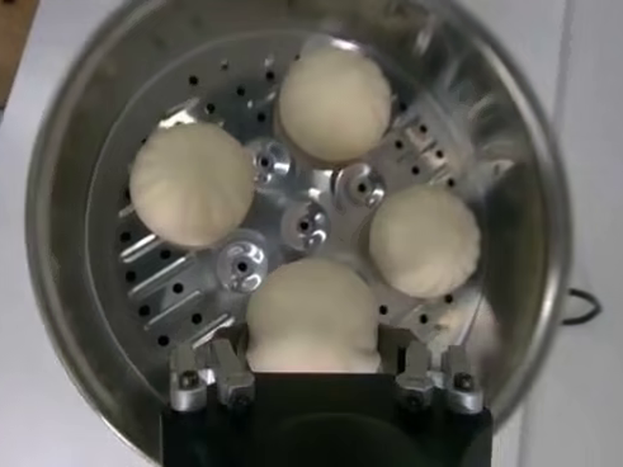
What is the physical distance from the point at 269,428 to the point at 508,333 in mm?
172

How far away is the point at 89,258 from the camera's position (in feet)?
0.798

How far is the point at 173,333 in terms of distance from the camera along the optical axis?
256 millimetres

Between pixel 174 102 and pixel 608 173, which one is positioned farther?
pixel 608 173

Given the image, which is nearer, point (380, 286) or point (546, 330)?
point (546, 330)

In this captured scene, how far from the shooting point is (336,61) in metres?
0.259

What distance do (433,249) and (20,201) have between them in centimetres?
37.8

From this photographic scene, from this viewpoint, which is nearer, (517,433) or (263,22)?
(263,22)

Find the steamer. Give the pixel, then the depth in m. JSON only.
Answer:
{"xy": [72, 140], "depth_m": 0.211}

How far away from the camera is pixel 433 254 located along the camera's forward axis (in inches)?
10.26

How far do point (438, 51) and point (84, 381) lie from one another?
0.279 meters

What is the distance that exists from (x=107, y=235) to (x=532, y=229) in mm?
261

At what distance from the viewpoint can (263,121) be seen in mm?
287

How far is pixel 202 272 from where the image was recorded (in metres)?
0.265

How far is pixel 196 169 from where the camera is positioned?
22.7 cm

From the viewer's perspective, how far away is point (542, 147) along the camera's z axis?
0.253m

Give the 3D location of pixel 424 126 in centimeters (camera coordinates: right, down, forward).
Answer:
(8.4, -8.0, 31.6)

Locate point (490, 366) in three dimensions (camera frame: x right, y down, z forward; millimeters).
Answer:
(103, 77, 244)
